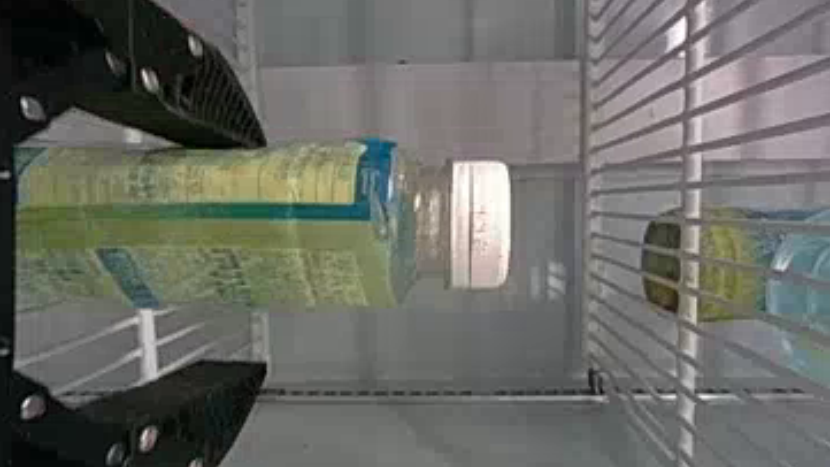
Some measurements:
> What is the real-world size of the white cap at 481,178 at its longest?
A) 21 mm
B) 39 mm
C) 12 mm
B) 39 mm
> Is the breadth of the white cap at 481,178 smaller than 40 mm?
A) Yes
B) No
A) Yes
